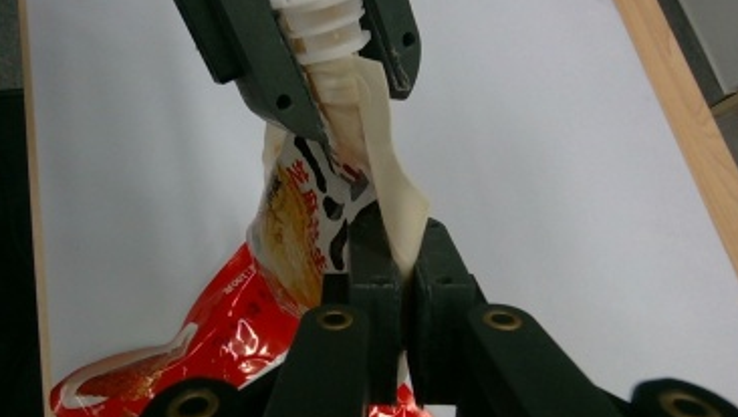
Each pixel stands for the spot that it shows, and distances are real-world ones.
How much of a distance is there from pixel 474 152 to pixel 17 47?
1.058 metres

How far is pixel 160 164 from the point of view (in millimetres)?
279

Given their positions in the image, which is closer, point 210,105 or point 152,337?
point 152,337

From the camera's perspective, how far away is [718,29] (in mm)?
1262

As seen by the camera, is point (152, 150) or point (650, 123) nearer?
point (152, 150)

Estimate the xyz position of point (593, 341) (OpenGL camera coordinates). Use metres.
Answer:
(0.161, -0.095, -0.314)

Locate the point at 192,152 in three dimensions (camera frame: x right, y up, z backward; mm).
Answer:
(-117, 37, -287)

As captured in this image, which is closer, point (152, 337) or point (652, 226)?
point (152, 337)

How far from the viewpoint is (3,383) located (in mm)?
290

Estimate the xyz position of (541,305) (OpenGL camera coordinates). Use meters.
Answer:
(0.123, -0.069, -0.313)

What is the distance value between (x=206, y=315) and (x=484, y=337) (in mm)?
207

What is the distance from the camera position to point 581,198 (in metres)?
0.352

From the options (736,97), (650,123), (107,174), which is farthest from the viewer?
(736,97)

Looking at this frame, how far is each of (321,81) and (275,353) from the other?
0.200 meters

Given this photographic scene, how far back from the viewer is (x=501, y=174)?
341 mm

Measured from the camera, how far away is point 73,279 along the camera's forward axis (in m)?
0.245

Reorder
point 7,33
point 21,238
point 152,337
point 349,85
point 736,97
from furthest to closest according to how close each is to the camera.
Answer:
point 736,97
point 7,33
point 21,238
point 152,337
point 349,85

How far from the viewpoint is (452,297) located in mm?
77

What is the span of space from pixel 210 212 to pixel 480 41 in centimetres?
26.6

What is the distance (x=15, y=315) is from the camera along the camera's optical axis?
1.003 ft

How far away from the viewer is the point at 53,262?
246mm

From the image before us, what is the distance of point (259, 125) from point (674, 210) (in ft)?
1.125

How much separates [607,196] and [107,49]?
15.38 inches
